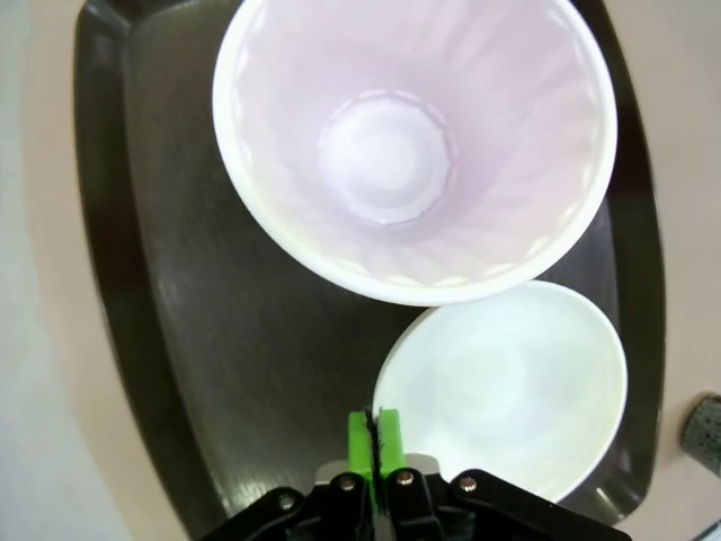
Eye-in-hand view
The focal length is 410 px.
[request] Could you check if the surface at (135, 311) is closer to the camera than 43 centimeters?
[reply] Yes.
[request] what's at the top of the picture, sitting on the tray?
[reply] a big white bowl
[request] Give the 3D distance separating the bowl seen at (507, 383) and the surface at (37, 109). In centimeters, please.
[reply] ~28.5 centimeters.
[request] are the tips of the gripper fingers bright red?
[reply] no, the gripper's fingertips are bright green.
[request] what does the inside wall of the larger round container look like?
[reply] it has slanted, swirling ridges running around it.
